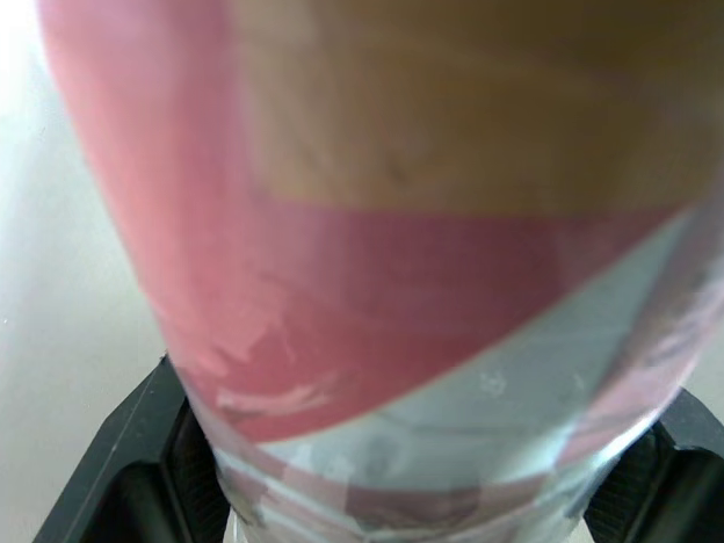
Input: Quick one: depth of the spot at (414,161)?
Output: About 11.8 cm.
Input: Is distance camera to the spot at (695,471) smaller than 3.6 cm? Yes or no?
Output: no
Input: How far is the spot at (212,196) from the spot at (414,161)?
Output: roughly 5.3 cm
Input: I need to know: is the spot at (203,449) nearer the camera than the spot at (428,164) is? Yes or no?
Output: yes
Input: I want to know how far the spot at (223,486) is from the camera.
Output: 7.3 cm or so.
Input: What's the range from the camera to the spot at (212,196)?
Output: 11.7 cm or so.
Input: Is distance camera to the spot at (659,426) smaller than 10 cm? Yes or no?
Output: yes
